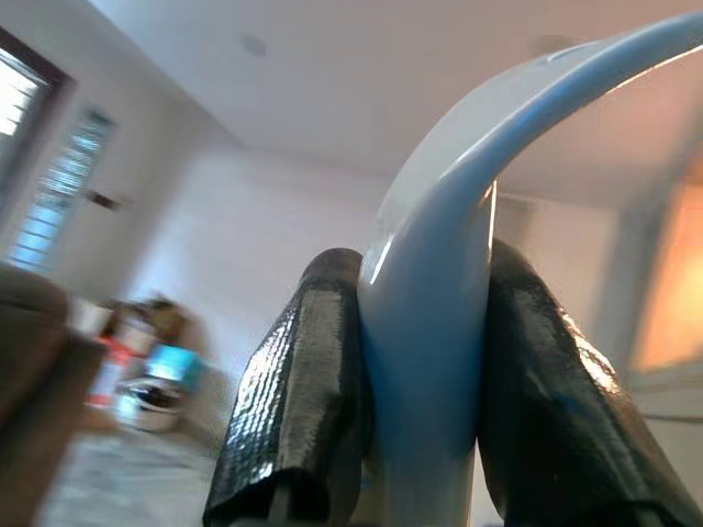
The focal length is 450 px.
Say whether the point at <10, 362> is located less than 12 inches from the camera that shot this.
no
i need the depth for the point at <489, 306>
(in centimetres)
6.6 centimetres
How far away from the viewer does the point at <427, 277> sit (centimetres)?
6.3 centimetres
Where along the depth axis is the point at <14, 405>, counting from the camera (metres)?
0.797 metres
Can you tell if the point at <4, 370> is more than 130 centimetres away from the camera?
no
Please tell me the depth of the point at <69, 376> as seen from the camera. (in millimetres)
868 millimetres
